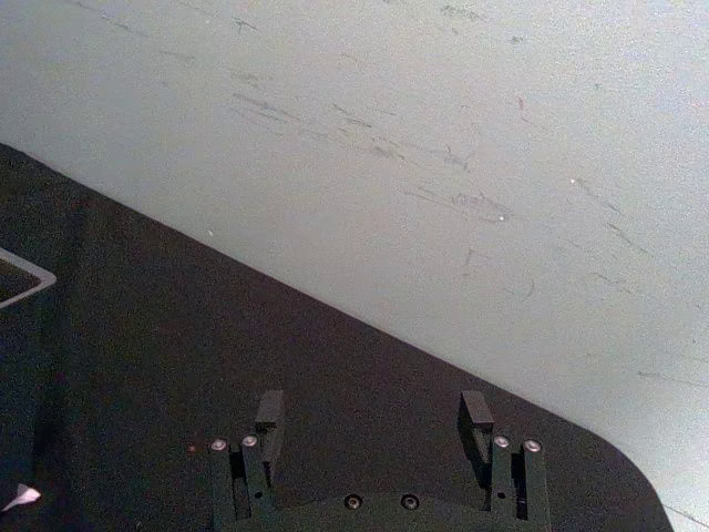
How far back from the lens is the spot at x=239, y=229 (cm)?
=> The spot at x=239, y=229 sits about 46.5 cm away.
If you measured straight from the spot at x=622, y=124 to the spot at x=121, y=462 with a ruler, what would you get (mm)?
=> It comes to 411 mm.
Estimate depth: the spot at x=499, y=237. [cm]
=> I'd estimate 39.1 cm.
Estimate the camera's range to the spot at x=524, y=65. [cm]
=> I'd estimate 33.6 cm.
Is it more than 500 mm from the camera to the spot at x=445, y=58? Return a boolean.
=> false
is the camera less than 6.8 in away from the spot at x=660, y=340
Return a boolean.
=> false
